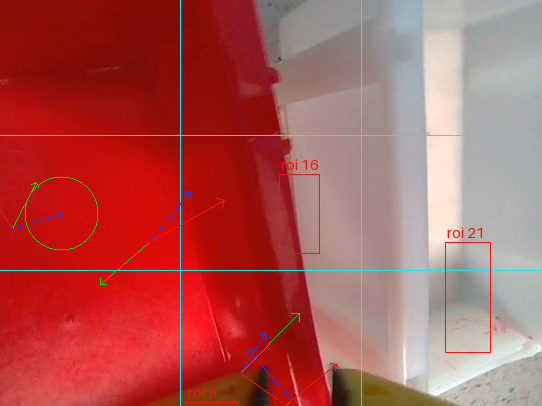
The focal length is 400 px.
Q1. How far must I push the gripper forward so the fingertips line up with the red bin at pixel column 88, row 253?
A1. around 46 millimetres

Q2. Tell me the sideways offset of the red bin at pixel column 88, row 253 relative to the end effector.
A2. 70 millimetres to the left

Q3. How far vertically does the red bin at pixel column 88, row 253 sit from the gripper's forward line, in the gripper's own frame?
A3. 10 millimetres up

